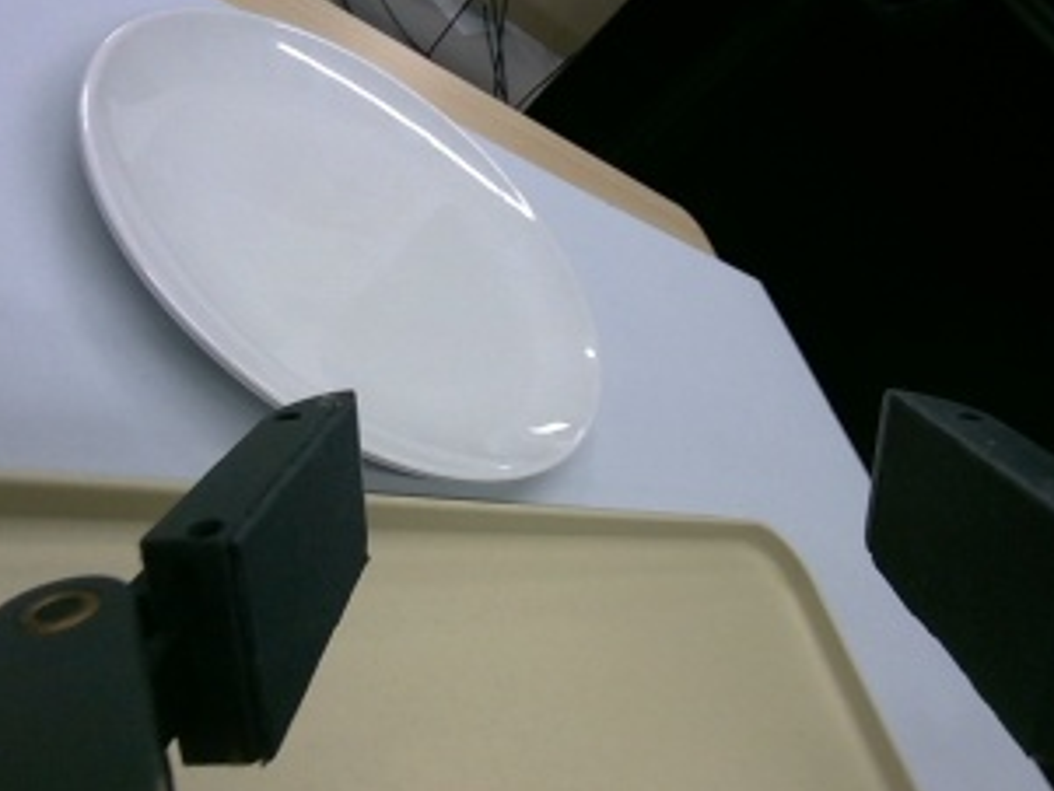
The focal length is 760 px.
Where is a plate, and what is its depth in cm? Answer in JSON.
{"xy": [344, 229], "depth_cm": 27.3}
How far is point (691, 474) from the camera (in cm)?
36.0
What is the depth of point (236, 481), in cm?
7.5
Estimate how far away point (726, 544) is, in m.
0.336
